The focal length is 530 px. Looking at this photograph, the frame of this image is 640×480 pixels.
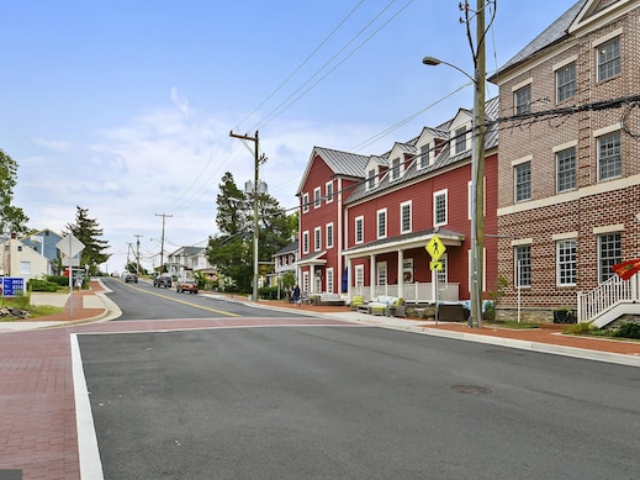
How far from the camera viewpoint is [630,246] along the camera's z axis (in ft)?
57.1

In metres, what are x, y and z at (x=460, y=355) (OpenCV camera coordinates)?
(3.21, 2.64, 12.02)

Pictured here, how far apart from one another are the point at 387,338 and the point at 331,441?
1048cm

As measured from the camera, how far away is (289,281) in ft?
156

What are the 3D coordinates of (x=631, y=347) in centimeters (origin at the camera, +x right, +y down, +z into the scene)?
(778, 268, 1303)

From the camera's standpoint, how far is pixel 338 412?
671cm

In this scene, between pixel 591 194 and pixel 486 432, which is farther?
pixel 591 194

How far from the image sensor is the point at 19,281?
28917mm

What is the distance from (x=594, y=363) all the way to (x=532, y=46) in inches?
667

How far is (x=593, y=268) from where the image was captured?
18936 millimetres

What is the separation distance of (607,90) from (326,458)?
18.8 meters

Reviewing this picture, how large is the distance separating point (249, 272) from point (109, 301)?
84.1 feet

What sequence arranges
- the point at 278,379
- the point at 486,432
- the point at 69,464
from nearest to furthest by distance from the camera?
1. the point at 69,464
2. the point at 486,432
3. the point at 278,379

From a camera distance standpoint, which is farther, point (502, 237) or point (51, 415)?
point (502, 237)

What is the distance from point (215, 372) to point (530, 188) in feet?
56.4

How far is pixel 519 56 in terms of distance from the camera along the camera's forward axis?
23504mm

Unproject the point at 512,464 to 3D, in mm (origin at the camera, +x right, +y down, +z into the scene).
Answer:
(1769, 2061, 4838)

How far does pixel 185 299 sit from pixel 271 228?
1288 inches

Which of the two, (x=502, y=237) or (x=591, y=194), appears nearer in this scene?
(x=591, y=194)

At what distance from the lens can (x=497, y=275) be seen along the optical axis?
2377cm

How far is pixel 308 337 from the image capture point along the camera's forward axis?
50.5ft

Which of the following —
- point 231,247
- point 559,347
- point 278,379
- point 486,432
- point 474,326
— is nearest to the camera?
point 486,432

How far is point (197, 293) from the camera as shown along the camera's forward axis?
59615 mm
